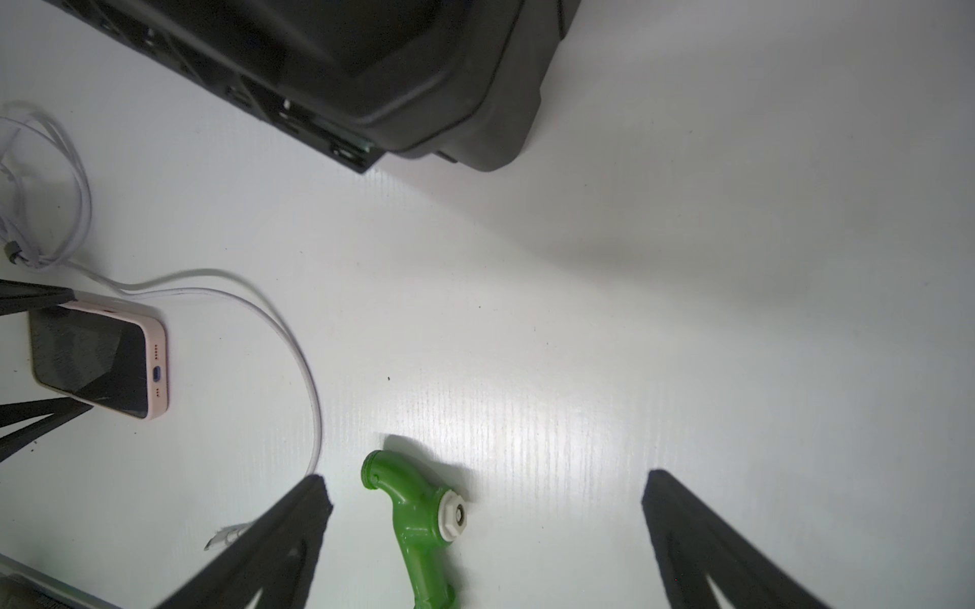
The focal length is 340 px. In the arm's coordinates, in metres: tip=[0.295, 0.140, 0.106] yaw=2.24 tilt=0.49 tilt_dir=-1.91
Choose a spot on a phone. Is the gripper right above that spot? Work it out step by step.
Phone: pixel (96, 347)
Going straight down, the gripper lands at: (533, 390)
Gap right in the picture ~ -0.356 m
Gap up in the picture ~ 0.003 m
Picture right, in the arm's axes = (cos(yaw), sin(yaw)) = (cos(2.24), sin(2.24)) = (-0.620, 0.784)
Picture up, in the arm's axes = (-sin(yaw), cos(yaw)) = (-0.784, -0.620)
Move = gap right * picture right + gap up * picture up = -0.356 * (-0.620, 0.784) + 0.003 * (-0.784, -0.620) = (0.218, -0.281) m
New position = tip + move = (0.295, 0.140) + (0.218, -0.281) = (0.513, -0.141) m
Distance to move = sqrt(0.218**2 + (-0.281)**2) = 0.356 m
Lined up (within 0.02 m)? 0.356 >= 0.02, so no
